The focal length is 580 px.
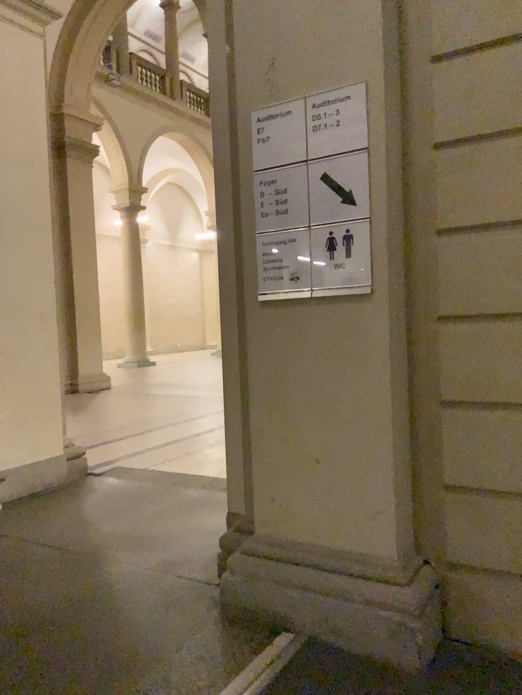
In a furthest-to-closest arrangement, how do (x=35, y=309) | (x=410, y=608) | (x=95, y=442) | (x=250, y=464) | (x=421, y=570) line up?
1. (x=95, y=442)
2. (x=35, y=309)
3. (x=250, y=464)
4. (x=421, y=570)
5. (x=410, y=608)

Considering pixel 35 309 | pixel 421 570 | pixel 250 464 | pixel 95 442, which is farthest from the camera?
pixel 95 442

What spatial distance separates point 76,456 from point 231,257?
2.19 meters

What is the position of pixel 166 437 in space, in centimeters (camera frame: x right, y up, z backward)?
(-81, -84, -500)

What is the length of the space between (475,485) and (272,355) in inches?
31.8

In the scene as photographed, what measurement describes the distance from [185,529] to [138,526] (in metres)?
0.26

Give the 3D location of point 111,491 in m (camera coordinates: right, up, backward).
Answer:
(-0.95, -0.97, -3.70)

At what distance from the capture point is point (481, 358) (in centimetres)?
185

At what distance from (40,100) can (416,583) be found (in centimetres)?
369

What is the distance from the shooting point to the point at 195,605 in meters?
2.18

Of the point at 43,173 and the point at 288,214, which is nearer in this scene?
the point at 288,214

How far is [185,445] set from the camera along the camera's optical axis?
4.82 meters

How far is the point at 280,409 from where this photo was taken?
2072 millimetres

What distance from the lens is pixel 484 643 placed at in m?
1.89

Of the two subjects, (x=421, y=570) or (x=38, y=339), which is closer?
(x=421, y=570)

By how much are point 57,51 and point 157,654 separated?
12.8 ft

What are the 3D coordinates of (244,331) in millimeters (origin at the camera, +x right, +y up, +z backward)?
(-61, 35, -2328)

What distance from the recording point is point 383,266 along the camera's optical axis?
1864 mm

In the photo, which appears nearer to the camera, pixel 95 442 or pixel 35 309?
pixel 35 309

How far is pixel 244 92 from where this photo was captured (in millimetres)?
2178

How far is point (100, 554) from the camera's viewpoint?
2717mm

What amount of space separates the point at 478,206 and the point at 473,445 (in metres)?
0.77

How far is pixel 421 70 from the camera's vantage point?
1921 millimetres
